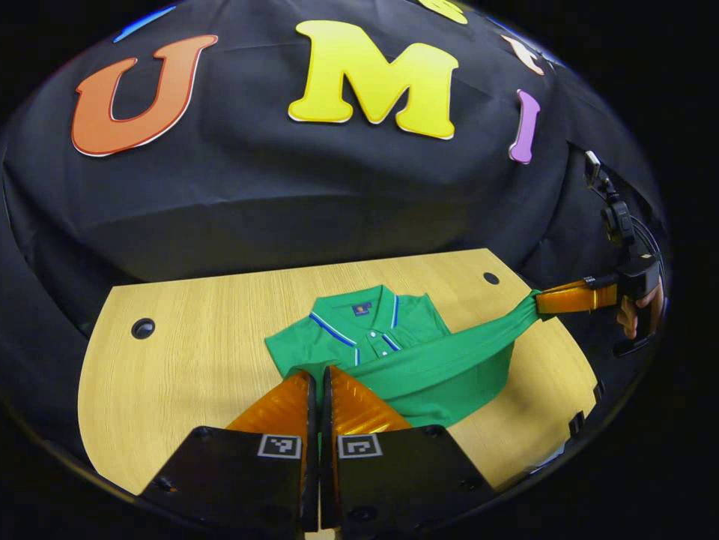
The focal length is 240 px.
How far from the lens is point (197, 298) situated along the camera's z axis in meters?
0.38

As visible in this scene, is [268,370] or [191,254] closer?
[268,370]

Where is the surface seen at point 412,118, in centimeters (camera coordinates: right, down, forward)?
(11.8, -33.6, 37.9)

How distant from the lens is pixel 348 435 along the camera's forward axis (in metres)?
0.07

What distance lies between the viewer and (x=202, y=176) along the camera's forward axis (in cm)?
31.1

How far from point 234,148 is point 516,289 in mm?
763

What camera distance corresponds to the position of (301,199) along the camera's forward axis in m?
0.41

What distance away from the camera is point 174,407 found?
0.644ft

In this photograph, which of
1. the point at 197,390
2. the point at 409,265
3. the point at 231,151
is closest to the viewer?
the point at 197,390

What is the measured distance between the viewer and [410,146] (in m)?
0.42

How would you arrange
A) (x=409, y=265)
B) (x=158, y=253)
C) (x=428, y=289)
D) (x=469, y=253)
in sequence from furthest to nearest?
(x=469, y=253)
(x=409, y=265)
(x=428, y=289)
(x=158, y=253)

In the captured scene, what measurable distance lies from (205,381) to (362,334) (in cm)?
25.6

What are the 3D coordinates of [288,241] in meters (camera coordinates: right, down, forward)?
(-0.140, -0.066, 0.461)

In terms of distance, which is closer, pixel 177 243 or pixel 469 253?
pixel 177 243

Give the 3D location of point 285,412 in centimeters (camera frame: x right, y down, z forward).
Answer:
(-3.0, 7.3, 8.6)

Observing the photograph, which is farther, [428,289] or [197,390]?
[428,289]

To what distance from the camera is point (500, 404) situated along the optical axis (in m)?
0.28

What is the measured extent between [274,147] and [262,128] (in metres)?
0.04

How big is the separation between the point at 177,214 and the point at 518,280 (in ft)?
2.90

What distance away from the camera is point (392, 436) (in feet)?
0.22

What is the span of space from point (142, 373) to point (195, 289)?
0.749 ft

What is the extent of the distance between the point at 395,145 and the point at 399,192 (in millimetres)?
113

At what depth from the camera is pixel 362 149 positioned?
1.293 feet
